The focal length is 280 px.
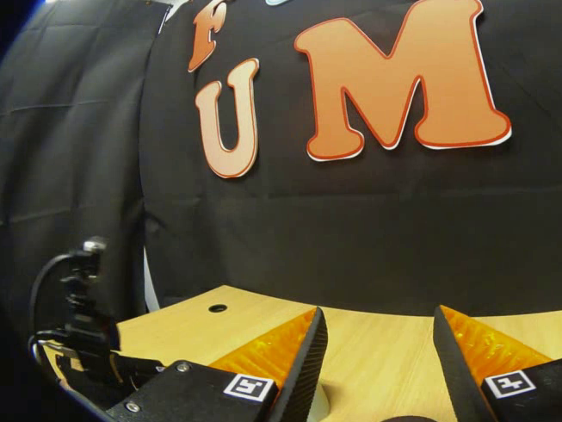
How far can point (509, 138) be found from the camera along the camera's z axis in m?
0.271

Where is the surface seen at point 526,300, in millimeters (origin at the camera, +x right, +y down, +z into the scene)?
(415, 200, 323)

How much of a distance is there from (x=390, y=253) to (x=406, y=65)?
37.2cm

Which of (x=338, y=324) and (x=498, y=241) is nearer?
(x=498, y=241)

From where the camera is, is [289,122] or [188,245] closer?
[289,122]

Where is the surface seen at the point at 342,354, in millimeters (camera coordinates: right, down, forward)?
(84, 288, 420)

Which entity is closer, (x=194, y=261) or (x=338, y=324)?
(x=338, y=324)

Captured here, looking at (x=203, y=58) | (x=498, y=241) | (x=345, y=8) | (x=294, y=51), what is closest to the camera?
(x=498, y=241)

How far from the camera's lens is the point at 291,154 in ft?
1.768

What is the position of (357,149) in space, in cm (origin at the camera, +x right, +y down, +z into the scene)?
(12.5, -11.7, 43.8)

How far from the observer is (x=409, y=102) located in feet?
1.159

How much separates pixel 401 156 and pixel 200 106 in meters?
0.601

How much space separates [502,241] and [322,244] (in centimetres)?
34.5

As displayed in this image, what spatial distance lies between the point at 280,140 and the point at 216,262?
0.483 m

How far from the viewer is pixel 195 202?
2.677 feet

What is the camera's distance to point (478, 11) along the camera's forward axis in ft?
0.750

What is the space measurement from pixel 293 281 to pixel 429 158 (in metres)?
0.448

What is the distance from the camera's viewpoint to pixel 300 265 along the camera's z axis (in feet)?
2.027

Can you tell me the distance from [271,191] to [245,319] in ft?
1.126

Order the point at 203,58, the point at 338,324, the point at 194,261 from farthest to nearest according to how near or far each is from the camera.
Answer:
the point at 194,261 > the point at 203,58 > the point at 338,324

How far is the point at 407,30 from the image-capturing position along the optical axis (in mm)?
316

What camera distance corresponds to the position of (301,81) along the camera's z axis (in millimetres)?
476

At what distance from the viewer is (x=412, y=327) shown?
44.8 centimetres
